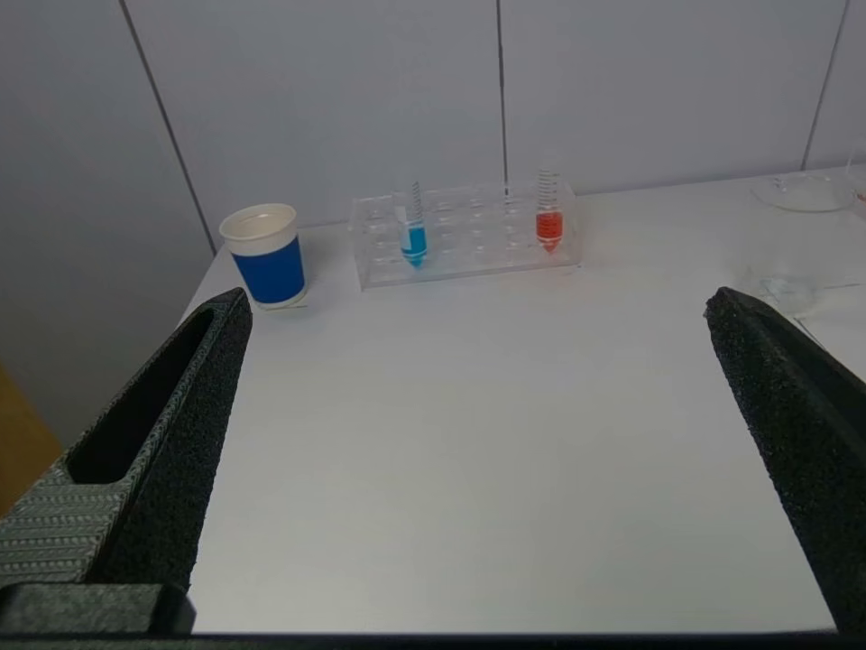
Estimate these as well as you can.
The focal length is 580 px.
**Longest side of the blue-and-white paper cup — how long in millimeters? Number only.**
110

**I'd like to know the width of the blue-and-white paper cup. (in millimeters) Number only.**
66

